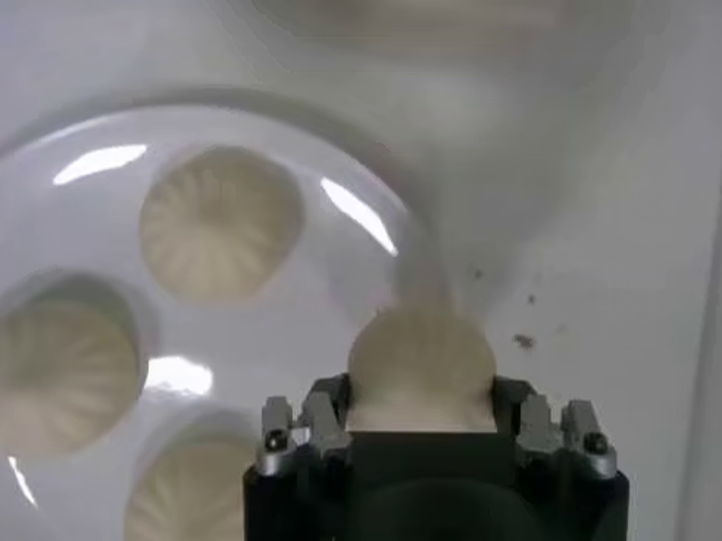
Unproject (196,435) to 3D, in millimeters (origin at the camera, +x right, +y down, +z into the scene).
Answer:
(-103, 104, 309)

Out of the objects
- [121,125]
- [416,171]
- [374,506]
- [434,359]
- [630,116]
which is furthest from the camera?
[630,116]

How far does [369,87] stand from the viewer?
0.337 m

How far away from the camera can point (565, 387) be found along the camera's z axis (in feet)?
1.162

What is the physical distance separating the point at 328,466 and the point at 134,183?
0.225 meters

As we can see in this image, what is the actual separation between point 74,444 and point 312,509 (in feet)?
0.710

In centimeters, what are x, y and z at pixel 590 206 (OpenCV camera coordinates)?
(17.9, -5.0, 36.3)

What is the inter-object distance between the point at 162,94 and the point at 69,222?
0.097m

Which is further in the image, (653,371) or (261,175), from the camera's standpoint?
(653,371)

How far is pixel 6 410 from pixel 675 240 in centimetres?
47.3

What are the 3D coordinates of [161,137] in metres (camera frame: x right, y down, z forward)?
(-0.120, -0.080, 0.300)

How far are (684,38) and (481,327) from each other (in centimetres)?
30.1

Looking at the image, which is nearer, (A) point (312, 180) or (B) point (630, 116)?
(A) point (312, 180)

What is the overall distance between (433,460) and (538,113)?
30.0cm

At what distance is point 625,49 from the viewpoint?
14.69 inches

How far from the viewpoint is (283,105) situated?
32.7 cm

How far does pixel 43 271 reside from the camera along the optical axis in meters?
0.294

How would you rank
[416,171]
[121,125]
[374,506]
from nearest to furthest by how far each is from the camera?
[374,506] → [121,125] → [416,171]

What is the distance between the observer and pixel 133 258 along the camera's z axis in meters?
0.303

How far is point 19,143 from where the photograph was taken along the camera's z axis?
0.986 ft

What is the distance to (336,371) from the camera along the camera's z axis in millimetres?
323

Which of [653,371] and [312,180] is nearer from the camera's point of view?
[312,180]

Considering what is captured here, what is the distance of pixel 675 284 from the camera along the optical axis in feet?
1.222
